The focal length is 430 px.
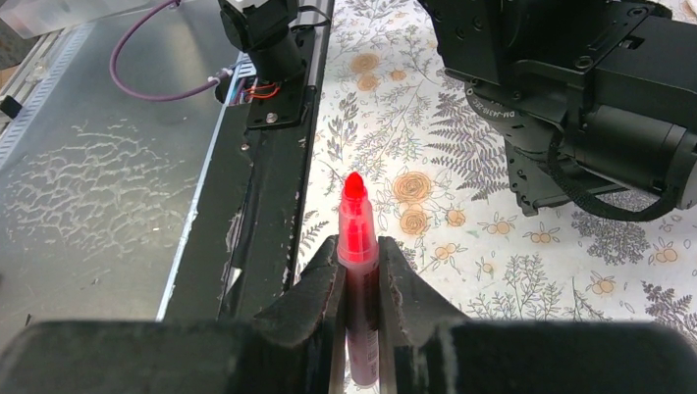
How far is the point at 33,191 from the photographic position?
57.3cm

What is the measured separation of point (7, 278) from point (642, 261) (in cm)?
65.1

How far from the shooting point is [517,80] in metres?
0.204

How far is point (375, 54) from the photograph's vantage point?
56.5cm

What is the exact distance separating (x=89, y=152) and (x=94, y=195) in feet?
0.292

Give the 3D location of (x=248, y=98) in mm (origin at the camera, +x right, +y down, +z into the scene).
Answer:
(-133, -132, 573)

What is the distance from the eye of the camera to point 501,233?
380 millimetres

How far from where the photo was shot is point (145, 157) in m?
0.557

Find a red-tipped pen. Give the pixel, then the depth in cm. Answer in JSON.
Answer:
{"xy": [354, 210], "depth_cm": 10.0}

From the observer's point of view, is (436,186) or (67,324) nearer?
(67,324)

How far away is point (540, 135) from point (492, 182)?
0.641 ft

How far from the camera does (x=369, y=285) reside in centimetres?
11.1

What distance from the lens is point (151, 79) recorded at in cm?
66.0

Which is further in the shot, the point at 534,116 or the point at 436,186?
the point at 436,186

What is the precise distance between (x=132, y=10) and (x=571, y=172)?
2.787 feet

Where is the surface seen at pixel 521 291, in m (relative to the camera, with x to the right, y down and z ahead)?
(0.145, 0.079, 0.347)

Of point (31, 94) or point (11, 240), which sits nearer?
point (11, 240)

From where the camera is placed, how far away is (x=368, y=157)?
1.537 ft
